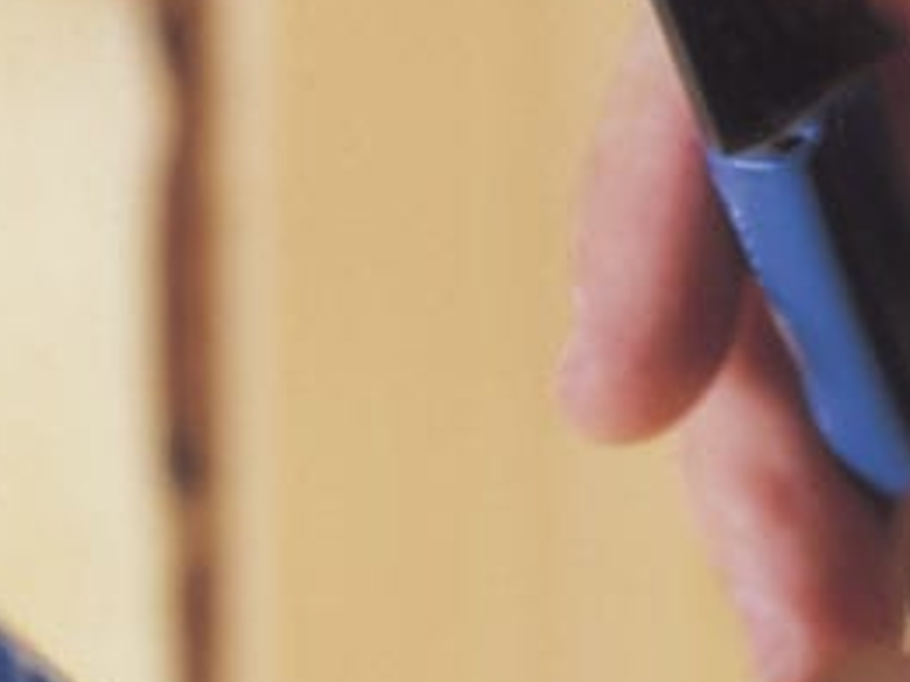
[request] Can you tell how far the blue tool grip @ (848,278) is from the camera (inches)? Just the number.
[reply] 16.6
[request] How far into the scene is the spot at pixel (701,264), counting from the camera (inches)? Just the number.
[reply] 17.9
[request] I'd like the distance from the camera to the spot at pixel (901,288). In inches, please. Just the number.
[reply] 16.7
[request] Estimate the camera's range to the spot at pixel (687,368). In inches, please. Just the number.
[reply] 18.1
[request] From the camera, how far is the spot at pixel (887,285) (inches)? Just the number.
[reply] 16.7
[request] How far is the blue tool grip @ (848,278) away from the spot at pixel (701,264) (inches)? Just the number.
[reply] 1.4
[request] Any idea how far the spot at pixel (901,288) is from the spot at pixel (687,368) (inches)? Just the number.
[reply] 1.6
